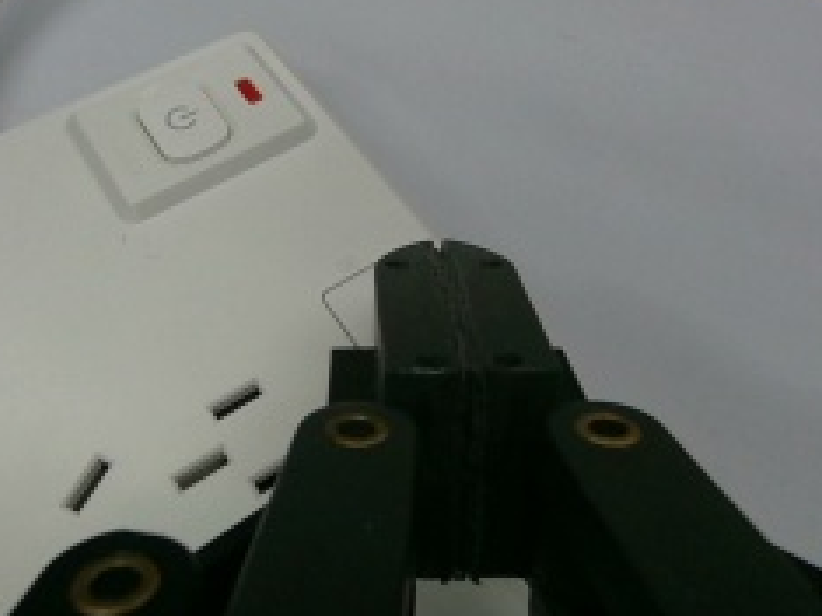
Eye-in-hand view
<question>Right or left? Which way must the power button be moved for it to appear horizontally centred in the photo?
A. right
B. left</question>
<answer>A. right</answer>
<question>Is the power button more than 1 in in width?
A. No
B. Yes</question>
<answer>A. No</answer>
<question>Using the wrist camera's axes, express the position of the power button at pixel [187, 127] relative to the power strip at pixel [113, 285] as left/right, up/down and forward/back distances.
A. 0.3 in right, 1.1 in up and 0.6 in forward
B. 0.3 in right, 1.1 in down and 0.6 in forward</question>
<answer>A. 0.3 in right, 1.1 in up and 0.6 in forward</answer>
